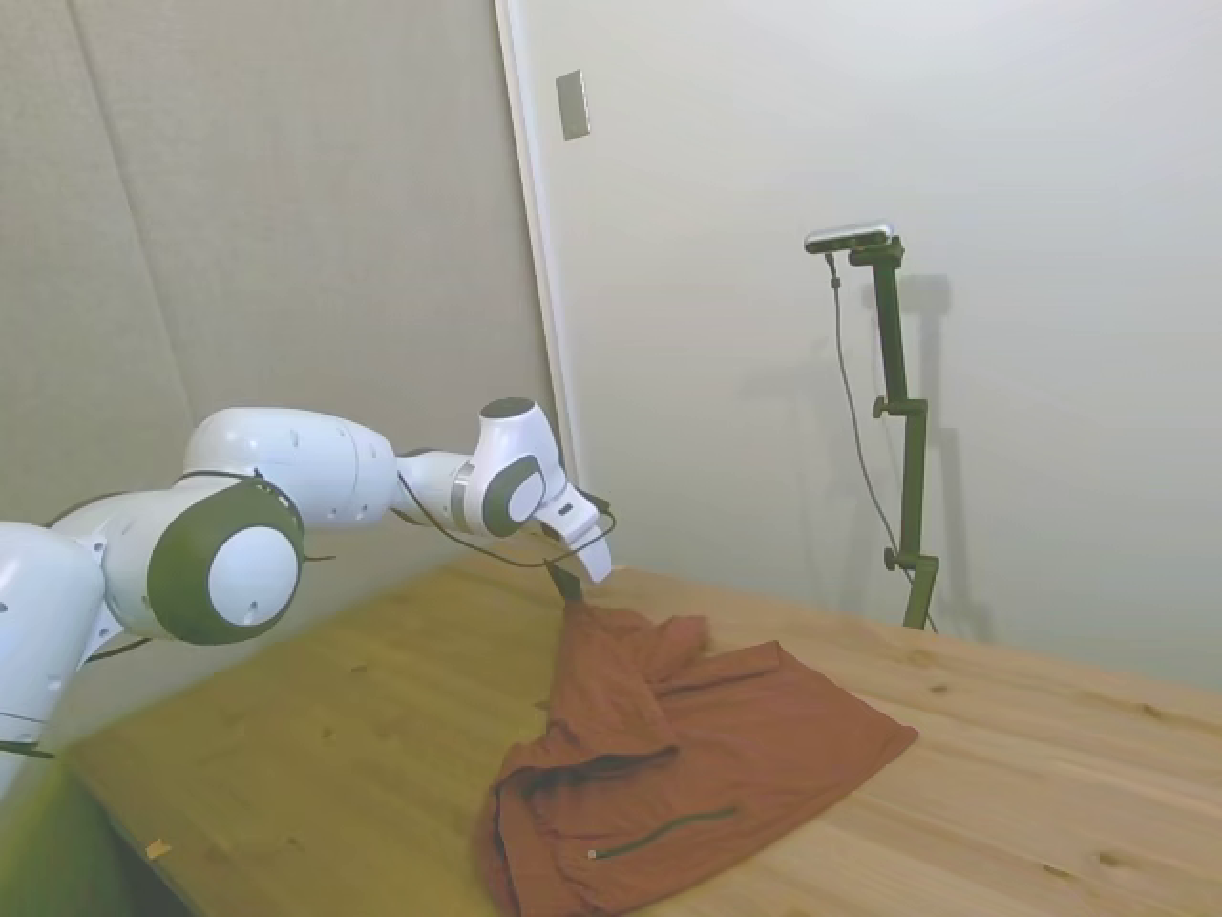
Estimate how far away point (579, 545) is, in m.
0.963
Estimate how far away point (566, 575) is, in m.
1.068
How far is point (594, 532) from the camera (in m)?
0.977
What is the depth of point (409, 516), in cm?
91.9
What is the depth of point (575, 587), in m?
1.098
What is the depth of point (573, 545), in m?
0.961
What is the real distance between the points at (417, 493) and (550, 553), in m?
0.224
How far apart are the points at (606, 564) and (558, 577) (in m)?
0.127
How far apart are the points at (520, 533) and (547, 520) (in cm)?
13.7
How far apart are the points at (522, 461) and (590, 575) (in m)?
0.192
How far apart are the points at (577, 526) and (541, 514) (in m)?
0.050
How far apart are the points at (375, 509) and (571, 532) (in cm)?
31.6
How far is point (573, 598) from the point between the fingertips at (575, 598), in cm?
1.6
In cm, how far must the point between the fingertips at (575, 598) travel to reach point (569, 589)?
4.1
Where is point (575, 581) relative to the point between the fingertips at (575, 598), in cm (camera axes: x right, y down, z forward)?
0.2, -3.1, -3.2
